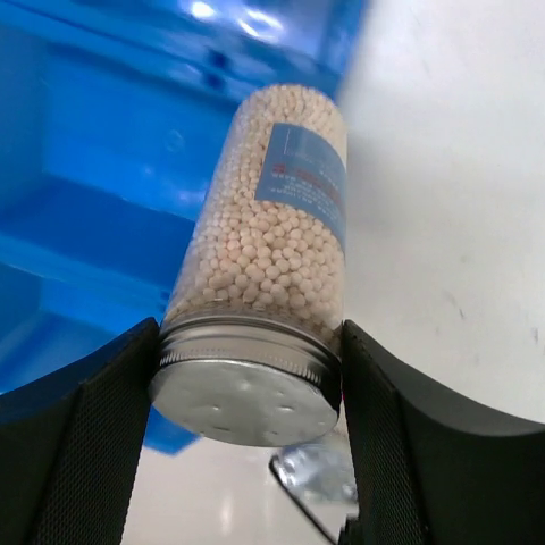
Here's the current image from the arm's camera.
Q1. What does the pale bead-filled bottle @ 249,375 measure across (cm)? No need to be exact. Tell me briefly.
A1. About 5 cm, judging by the image.

